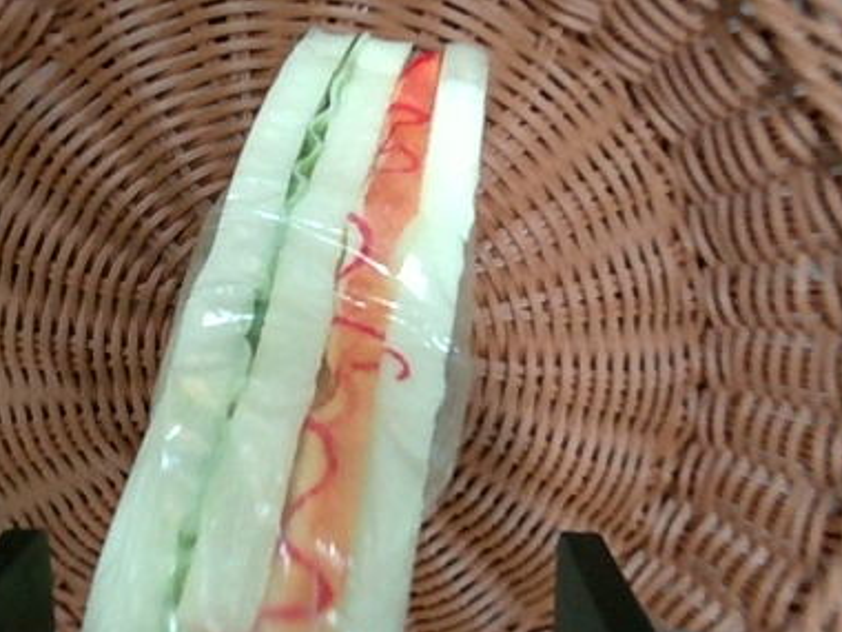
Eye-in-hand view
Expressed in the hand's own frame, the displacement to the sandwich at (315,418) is 0.002 m to the right, 0.031 m up and 0.013 m back.
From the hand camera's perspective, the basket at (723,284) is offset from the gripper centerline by 0.038 m up.
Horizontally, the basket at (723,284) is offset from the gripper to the right.
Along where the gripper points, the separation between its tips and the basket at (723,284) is 0.073 m.
